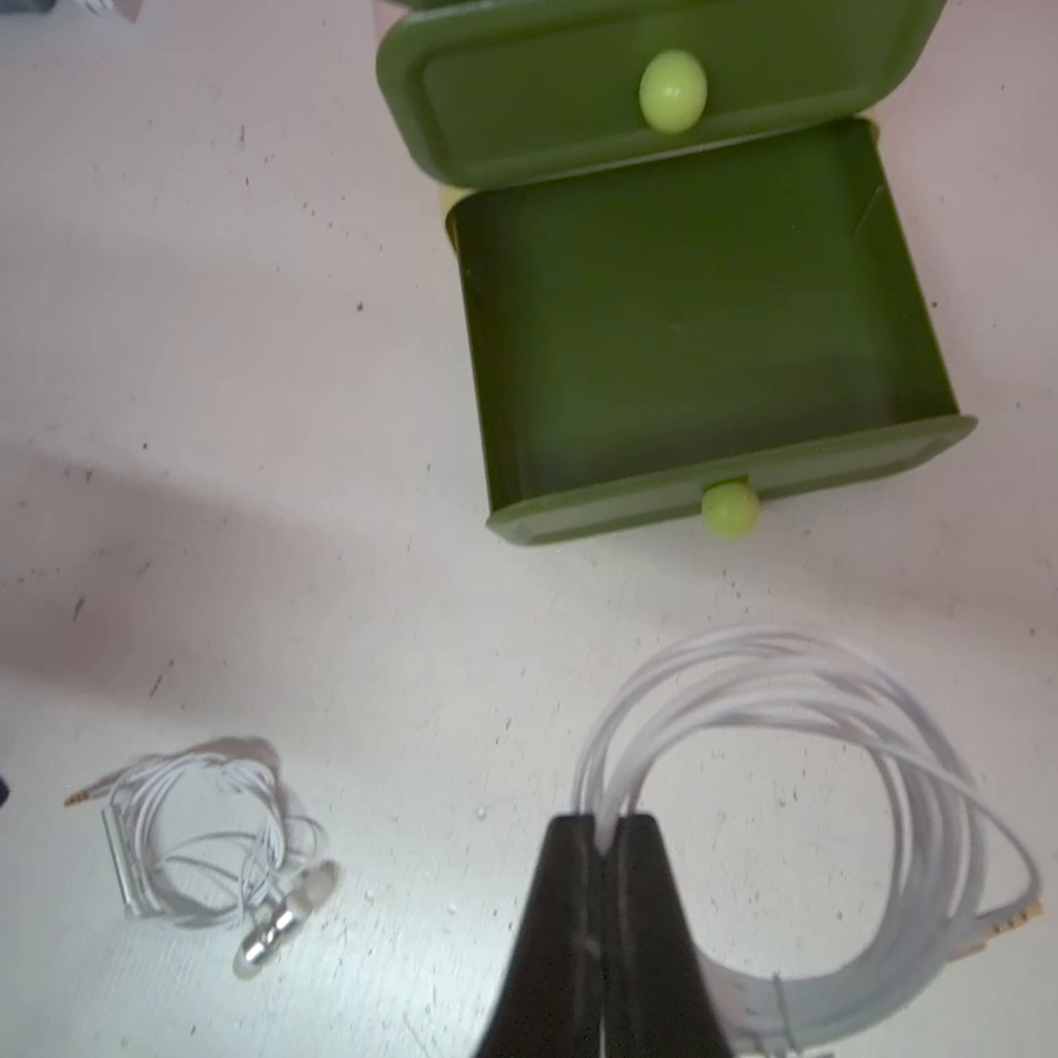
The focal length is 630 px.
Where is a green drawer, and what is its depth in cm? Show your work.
Pixel: (805, 19)
Edges: (394, 113), (942, 4)
Size in pixels = √((942 − 394)² + (113 − 4)²) = 559 px
Physical size ≈ 20.1 cm
Depth = focal length × physical size / size in pixels = 630 × 20.1 / 559 = 22.7 cm
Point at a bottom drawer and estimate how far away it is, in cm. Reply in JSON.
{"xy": [698, 309], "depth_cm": 33.2}
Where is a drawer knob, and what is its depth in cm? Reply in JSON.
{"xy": [674, 85], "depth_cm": 22.3}
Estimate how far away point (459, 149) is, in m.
0.25
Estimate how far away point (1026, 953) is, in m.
0.26
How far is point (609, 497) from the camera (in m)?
0.24
